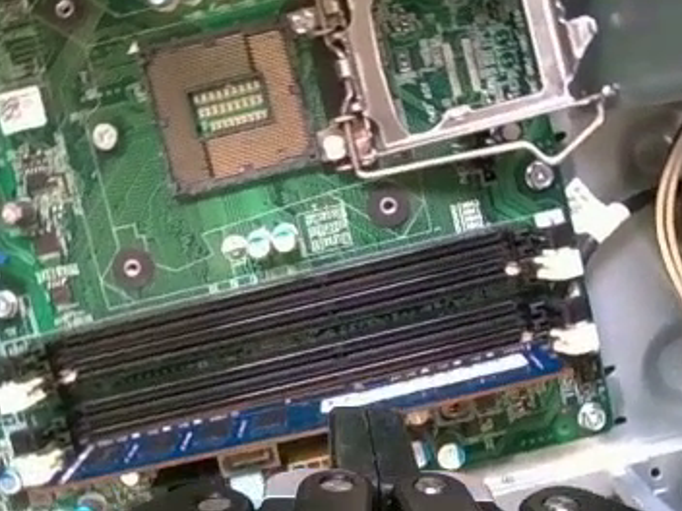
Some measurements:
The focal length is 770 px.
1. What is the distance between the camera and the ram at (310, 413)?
206 mm
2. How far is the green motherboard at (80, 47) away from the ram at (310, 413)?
119 mm
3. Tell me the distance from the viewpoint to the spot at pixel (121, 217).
215 mm
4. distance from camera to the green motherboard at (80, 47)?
209 mm
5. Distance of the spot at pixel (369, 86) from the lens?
205 mm
